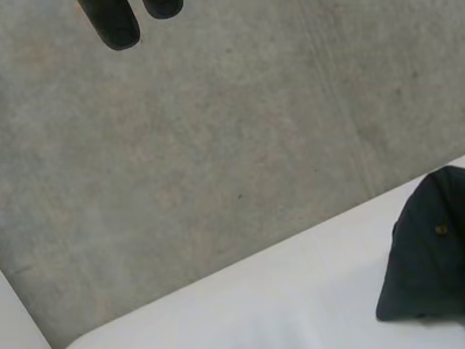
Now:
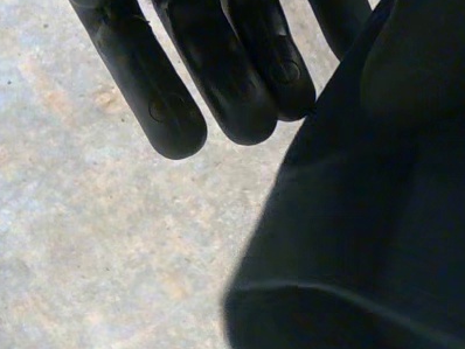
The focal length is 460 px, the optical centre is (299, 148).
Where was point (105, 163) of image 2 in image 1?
[121, 78]
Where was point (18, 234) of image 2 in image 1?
[35, 127]
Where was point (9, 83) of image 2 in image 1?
out of view
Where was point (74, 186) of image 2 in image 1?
[90, 93]
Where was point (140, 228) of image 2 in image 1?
[144, 140]
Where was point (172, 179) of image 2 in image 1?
[178, 101]
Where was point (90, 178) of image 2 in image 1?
[105, 88]
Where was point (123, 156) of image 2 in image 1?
[137, 74]
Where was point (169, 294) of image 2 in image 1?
[161, 202]
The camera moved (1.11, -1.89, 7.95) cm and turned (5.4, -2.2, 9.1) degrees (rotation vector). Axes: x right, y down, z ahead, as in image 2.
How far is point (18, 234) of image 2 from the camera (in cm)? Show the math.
Match in image 1: (35, 127)
Lens distortion: small
Corrected for the turn = (35, 127) rotated by (-5.4, 2.2, -9.1) degrees = (60, 210)
Parallax in x = 60 - 18 = 42 px
Pixels from centre = 60 - 299 = -239 px
Depth = (focal length × move right - pixels from centre × move ahead) / parallax = (460 × 1.11 - (-239) × 7.95) / 42 = (510.6 - (-1900.05)) / 42 = 2410.65 / 42 = 57.4 cm
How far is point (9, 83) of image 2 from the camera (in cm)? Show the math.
Match in image 1: out of view, so can't triangulate
Depth ≈ 55.8 cm
